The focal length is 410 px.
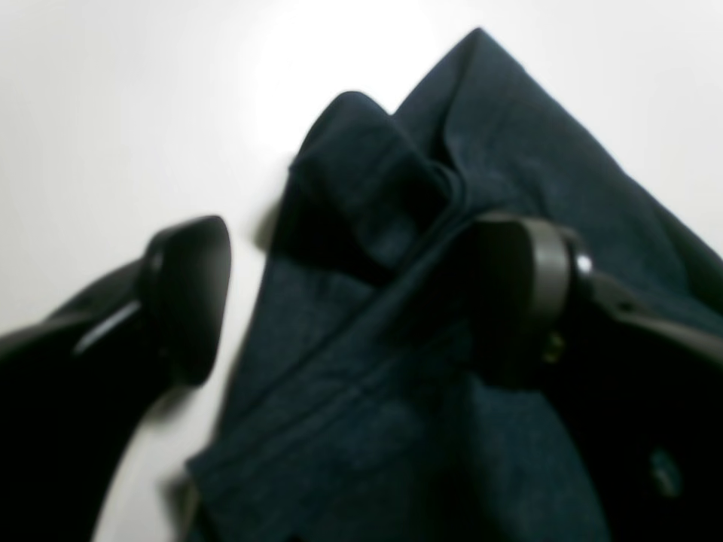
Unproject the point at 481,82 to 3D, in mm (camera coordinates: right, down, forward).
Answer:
(36, -56, 123)

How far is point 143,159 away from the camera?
0.109 metres

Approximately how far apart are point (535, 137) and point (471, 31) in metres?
0.043

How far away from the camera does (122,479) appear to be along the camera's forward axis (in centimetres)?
10.4

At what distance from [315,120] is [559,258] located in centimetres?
7.9

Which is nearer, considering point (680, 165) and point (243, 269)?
point (243, 269)

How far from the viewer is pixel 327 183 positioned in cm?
9.9

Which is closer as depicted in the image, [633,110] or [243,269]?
[243,269]

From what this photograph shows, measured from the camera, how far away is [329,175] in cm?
9.8

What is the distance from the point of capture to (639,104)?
16.3 centimetres

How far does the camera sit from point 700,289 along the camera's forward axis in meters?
0.141

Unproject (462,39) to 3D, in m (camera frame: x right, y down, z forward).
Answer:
(0.033, -0.077, 0.136)

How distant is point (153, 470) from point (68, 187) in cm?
7.7

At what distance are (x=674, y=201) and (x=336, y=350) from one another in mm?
156

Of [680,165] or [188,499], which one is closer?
[188,499]

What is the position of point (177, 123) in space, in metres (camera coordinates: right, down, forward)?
(-0.050, -0.040, 0.111)

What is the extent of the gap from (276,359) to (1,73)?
0.099 m

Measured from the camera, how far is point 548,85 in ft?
0.492

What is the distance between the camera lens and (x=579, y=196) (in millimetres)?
130

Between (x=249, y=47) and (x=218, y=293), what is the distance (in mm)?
73

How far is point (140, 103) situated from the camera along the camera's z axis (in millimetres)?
109
